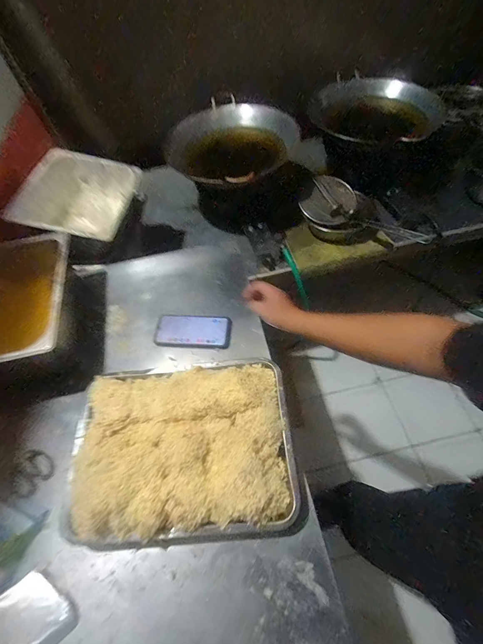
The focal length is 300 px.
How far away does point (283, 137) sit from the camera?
1.115 metres

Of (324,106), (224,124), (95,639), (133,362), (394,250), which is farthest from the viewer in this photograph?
(224,124)

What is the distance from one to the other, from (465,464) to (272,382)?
109.1 cm

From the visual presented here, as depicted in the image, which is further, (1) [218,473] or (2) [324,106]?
(2) [324,106]

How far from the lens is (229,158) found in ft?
3.502

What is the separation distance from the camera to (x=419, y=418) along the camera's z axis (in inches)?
49.51

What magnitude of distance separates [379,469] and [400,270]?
0.811m

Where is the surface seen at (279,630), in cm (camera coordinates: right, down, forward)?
(5.4, 43.7, 42.7)

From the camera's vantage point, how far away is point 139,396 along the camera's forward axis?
548 mm

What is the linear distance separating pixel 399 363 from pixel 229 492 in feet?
1.064

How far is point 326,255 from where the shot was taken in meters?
1.015

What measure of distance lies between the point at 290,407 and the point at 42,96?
1.547m

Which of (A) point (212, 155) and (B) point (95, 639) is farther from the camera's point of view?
(A) point (212, 155)

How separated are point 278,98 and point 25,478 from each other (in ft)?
3.997

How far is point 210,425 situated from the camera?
0.510 m

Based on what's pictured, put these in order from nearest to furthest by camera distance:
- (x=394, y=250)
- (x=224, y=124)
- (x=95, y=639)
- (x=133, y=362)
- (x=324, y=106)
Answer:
(x=95, y=639)
(x=133, y=362)
(x=324, y=106)
(x=394, y=250)
(x=224, y=124)

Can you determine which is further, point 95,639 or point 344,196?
point 344,196

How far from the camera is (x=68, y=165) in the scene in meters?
0.906

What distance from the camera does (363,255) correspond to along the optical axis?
1.044 m

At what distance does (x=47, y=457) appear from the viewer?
0.574m

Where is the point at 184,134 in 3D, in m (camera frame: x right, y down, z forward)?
(-0.196, -0.647, 1.040)

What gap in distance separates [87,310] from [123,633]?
59.7cm

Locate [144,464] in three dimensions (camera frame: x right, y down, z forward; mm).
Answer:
(-153, 224, 474)
